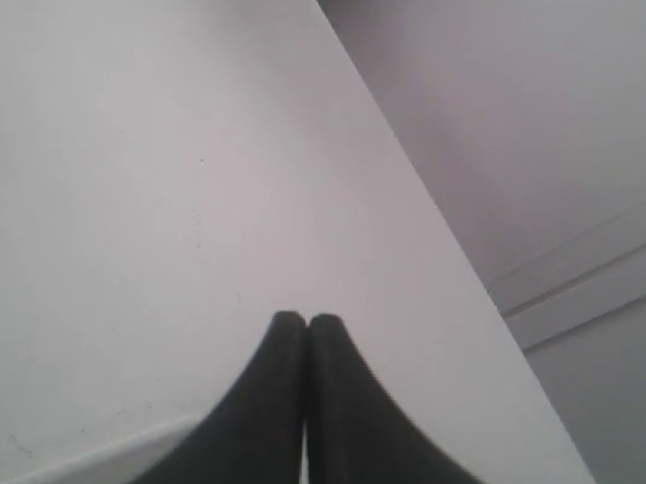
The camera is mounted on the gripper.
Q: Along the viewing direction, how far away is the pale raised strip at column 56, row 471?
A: Maybe 263 mm.
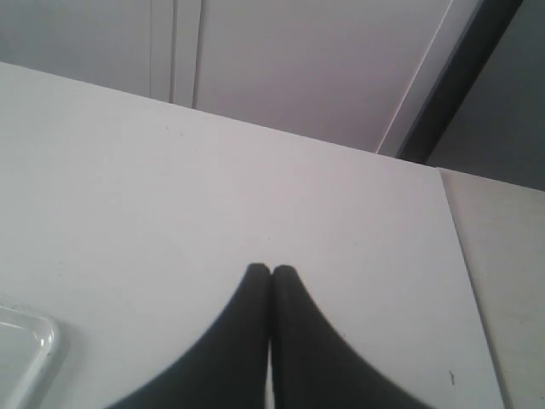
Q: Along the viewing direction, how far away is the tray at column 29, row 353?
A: Maybe 375 mm.
